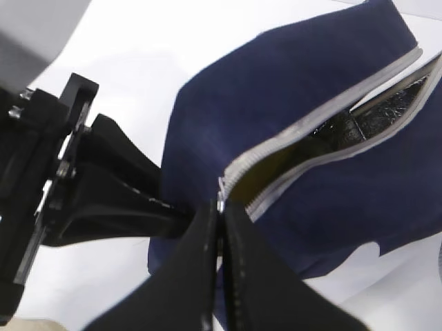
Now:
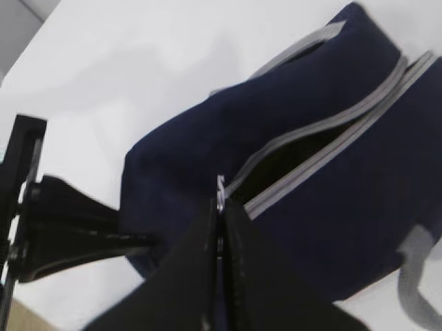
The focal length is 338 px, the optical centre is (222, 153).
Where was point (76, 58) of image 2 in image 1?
[87, 49]
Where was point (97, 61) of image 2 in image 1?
[108, 56]
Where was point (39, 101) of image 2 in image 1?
[40, 82]
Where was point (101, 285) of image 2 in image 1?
[67, 275]
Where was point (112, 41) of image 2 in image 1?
[127, 41]
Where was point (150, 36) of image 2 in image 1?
[166, 42]
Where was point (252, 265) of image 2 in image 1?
on the gripper
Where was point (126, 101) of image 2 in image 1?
[131, 97]
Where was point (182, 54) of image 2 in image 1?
[195, 64]
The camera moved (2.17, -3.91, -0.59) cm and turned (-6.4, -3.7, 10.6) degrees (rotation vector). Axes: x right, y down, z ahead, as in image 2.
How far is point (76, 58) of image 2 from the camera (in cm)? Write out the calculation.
Match in image 1: (87, 49)
Lens distortion: small
Without the rotation = (87, 49) rotated by (6.4, 3.7, -10.6) degrees = (87, 35)
Parallax in y = 35 − 58 = -23 px
Pixels from centre = 35 − 153 = -118 px
Depth = (focal length × move down − pixels from centre × move ahead) / parallax = (338 × (-3.91) − (-118) × (-0.59)) / (-23) = (-1321.58 − 69.62) / (-23) = -1391.2 / (-23) = 60.5 cm
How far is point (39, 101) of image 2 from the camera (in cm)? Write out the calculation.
Match in image 1: (40, 82)
Lens distortion: small
Without the rotation = (40, 82) rotated by (6.4, 3.7, -10.6) degrees = (50, 78)
Parallax in y = 78 − 101 = -23 px
Pixels from centre = 78 − 153 = -75 px
Depth = (focal length × move down − pixels from centre × move ahead) / parallax = (338 × (-3.91) − (-75) × (-0.59)) / (-23) = (-1321.58 − 44.25) / (-23) = -1365.83 / (-23) = 59.4 cm
